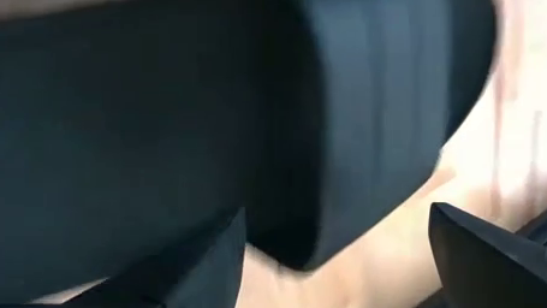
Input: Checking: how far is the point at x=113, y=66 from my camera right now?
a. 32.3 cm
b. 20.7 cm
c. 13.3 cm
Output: c
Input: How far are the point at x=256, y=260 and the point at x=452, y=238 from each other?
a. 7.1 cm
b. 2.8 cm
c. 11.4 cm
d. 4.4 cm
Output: c
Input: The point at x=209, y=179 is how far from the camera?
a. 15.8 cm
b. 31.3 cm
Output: a
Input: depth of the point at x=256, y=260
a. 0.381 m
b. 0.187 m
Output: b
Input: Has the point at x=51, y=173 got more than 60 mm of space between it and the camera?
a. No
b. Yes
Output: b
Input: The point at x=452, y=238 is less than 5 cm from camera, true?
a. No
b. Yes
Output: a
